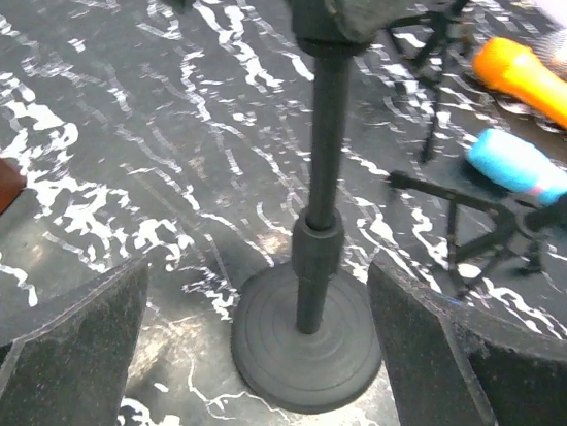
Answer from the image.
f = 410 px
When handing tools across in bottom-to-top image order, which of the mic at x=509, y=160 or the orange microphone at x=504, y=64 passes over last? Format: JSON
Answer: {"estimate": "the orange microphone"}
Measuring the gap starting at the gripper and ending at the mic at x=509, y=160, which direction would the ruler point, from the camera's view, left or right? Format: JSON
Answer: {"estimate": "right"}
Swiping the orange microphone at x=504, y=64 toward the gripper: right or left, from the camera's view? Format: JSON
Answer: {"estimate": "left"}
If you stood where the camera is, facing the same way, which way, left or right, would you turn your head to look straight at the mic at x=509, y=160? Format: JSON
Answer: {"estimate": "right"}
